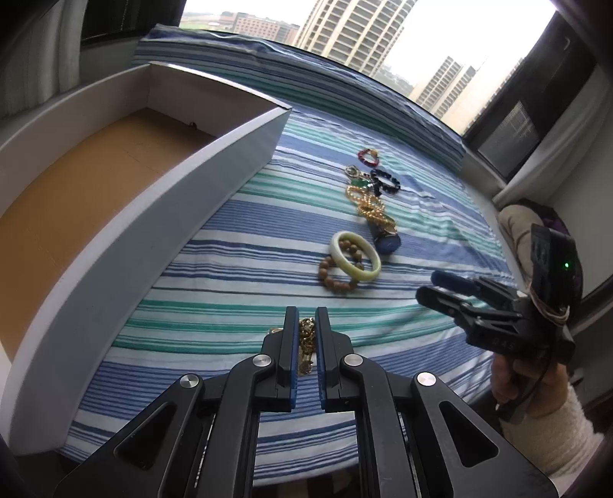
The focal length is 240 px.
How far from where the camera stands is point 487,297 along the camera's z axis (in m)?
0.213

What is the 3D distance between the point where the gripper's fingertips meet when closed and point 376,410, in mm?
85

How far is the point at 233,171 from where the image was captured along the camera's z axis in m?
0.246

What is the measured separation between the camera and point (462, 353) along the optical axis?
303 millimetres

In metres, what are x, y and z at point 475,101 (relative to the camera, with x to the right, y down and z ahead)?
(0.779, -0.692, 0.694)

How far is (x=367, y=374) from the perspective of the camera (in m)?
0.062

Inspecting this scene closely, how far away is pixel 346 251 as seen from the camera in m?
0.316

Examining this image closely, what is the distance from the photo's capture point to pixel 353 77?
1.769 ft

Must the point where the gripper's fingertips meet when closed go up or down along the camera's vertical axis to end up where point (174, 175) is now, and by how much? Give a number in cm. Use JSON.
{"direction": "up", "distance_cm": 9.4}

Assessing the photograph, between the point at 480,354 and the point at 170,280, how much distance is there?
1.620 feet

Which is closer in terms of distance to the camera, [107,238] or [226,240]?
[107,238]

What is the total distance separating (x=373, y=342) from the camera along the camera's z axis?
0.257 m

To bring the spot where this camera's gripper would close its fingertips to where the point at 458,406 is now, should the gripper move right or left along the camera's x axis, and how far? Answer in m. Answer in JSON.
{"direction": "right", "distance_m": 0.041}

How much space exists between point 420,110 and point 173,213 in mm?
877

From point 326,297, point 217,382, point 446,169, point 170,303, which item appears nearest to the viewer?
point 217,382

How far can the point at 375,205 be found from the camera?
1.315 ft

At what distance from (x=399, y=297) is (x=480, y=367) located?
229mm

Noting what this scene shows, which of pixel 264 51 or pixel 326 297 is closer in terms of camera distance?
pixel 326 297

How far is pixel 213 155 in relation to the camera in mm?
180

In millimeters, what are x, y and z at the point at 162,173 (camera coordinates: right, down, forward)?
(-190, -107, 263)

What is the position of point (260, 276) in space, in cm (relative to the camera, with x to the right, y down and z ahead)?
(-4.7, 2.4, 25.0)

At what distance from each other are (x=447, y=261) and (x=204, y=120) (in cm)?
52.1

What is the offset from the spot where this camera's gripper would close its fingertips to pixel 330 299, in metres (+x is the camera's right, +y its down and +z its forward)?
(0.030, 0.018, 0.138)

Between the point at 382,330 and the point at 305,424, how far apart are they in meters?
0.144

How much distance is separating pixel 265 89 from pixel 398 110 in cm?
41.3

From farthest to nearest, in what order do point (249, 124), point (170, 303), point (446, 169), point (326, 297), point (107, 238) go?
point (446, 169)
point (326, 297)
point (249, 124)
point (170, 303)
point (107, 238)

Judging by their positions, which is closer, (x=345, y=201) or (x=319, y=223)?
(x=319, y=223)
